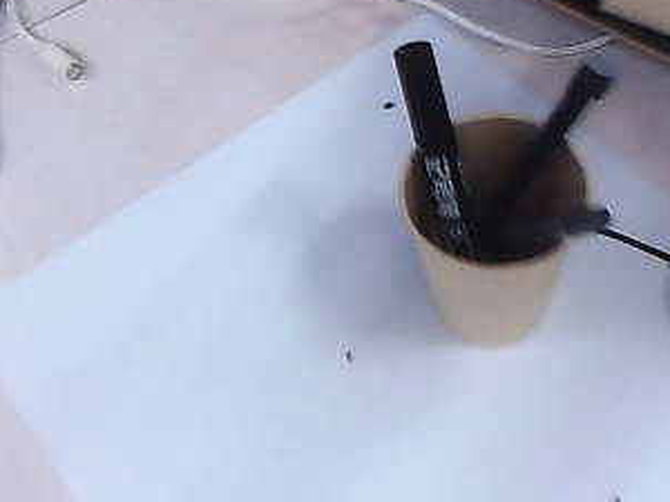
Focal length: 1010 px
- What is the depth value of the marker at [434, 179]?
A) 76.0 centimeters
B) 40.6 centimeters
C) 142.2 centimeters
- B
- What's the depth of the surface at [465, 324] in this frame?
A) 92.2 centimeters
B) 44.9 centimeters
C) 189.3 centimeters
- B
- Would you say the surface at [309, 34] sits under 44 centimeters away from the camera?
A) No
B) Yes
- A
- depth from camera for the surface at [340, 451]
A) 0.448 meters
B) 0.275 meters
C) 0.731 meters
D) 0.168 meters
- A
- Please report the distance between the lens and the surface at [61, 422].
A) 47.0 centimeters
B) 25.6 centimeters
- A
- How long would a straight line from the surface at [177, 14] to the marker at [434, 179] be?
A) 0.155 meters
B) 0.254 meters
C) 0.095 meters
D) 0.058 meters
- B
